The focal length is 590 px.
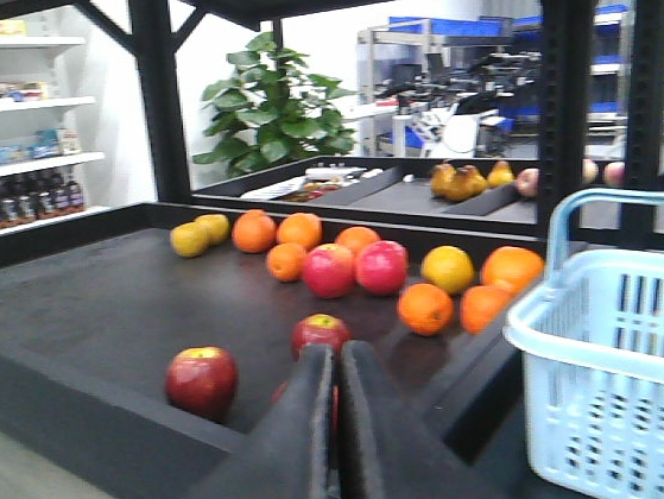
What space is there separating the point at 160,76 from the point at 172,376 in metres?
1.119

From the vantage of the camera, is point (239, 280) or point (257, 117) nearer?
point (239, 280)

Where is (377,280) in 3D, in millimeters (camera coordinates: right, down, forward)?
(74, 51, 953)

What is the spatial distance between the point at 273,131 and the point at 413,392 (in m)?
2.450

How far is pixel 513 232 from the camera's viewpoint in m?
1.135

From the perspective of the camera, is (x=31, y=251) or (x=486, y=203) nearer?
(x=31, y=251)

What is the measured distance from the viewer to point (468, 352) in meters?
0.638

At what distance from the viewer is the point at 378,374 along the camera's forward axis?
101 millimetres

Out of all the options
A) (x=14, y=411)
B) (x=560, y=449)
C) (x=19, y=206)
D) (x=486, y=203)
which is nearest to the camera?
(x=560, y=449)

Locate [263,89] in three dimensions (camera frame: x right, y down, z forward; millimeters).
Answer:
(-365, -850, 3111)

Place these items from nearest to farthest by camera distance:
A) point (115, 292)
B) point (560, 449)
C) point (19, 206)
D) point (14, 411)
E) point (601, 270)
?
point (560, 449) → point (601, 270) → point (14, 411) → point (115, 292) → point (19, 206)

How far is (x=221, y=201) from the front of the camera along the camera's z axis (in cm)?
159.8

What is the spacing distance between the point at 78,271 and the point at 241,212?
38.0 centimetres

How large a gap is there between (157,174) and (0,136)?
6.489 feet

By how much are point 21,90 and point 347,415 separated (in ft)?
10.740

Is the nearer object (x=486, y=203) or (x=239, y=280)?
(x=239, y=280)

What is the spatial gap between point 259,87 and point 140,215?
5.541ft

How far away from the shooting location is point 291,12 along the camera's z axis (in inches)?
67.59

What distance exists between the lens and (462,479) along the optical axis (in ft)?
0.238

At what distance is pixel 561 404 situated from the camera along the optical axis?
0.487 m

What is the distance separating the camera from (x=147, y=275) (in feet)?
3.947

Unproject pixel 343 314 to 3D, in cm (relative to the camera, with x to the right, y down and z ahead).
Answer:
(1.9, 10.3, 93.2)

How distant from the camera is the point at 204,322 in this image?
37.05 inches
